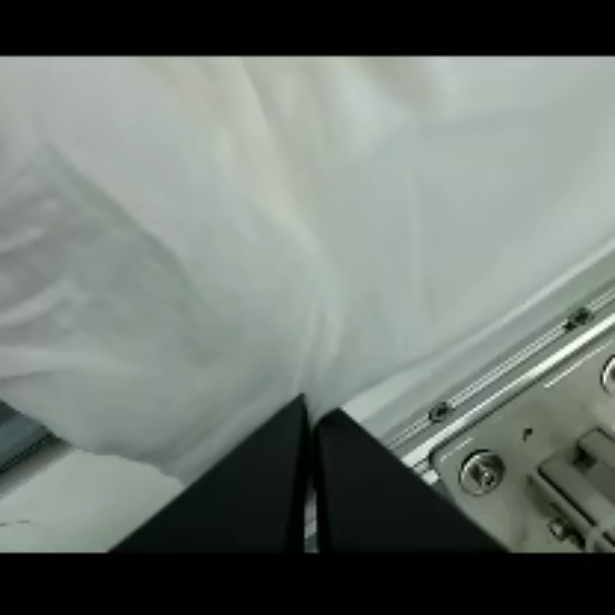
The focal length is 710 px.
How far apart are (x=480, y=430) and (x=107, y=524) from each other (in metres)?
0.147

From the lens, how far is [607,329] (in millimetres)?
283

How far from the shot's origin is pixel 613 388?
0.941ft

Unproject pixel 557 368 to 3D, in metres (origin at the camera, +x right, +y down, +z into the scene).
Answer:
(0.098, 0.024, 0.282)

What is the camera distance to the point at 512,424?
282 mm

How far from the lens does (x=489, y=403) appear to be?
0.923ft

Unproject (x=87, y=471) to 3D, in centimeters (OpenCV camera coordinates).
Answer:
(-7.9, 5.9, 25.2)

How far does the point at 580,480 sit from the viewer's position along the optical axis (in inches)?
10.85

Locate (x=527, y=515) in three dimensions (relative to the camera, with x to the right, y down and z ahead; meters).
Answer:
(0.090, 0.085, 0.290)

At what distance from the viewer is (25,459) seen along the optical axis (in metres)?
0.245

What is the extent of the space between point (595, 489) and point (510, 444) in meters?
0.035

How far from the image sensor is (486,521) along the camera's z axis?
29.2cm

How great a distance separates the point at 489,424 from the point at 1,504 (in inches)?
7.25

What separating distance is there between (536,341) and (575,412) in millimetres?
34

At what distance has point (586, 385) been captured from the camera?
0.933 feet

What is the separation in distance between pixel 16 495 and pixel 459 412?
16.9 centimetres

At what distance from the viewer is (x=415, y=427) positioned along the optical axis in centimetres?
28.5
